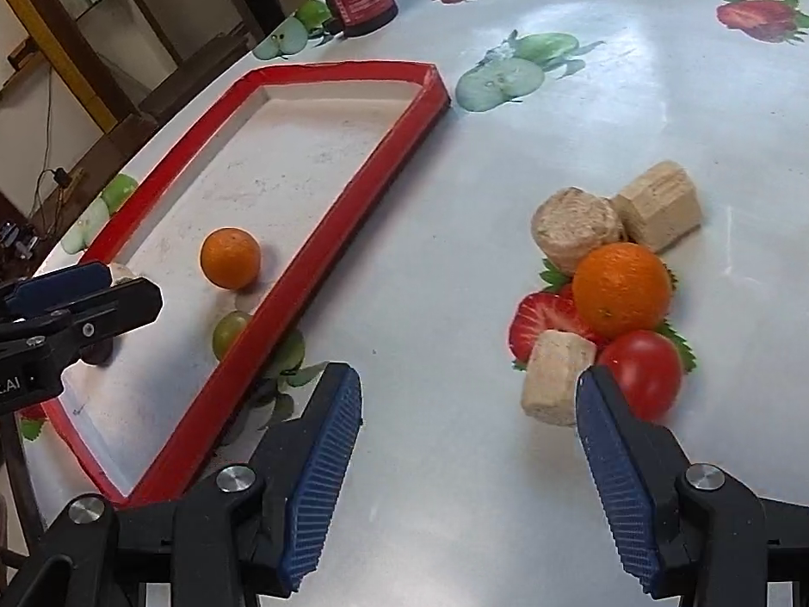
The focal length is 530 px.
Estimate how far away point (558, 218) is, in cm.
20.9
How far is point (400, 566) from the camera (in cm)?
16.4
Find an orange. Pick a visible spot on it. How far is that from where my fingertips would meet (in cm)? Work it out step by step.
Where the fingertips would meet: at (468, 386), depth ≈ 12.9 cm
Orange: at (624, 290), depth ≈ 17.5 cm
Ahead = object depth − fingertip depth = 17.5 − 12.9 = 4.6 cm
Right of the fingertips ≈ 5.4 cm
Down from the fingertips ≈ -1.9 cm
Distance = √(ahead² + right² + down²) = √(4.6² + 5.4² + (-1.9)²) = 7.3 cm
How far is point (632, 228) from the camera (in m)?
0.210
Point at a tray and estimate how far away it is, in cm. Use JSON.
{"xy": [294, 154], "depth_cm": 35.0}
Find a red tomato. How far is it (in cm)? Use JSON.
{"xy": [644, 360], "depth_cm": 16.0}
